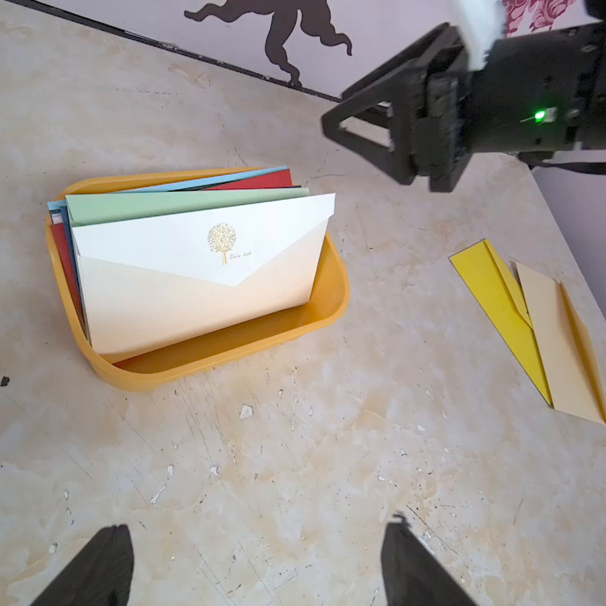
you're the gripper. is the storage box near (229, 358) less than 10 centimeters from your fingertips? no
